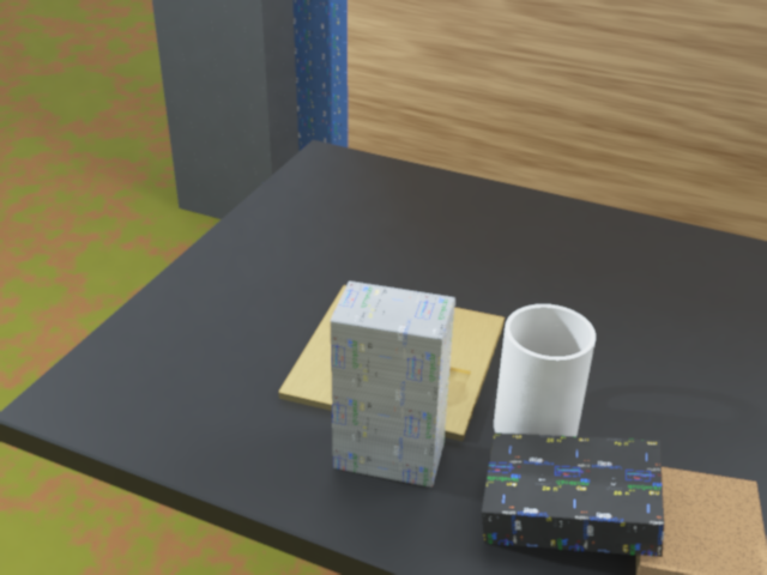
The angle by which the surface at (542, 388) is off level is 90 degrees.
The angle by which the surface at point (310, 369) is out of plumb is 90 degrees.
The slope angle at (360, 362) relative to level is 90 degrees.
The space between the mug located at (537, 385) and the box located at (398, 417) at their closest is 4.8 centimetres.
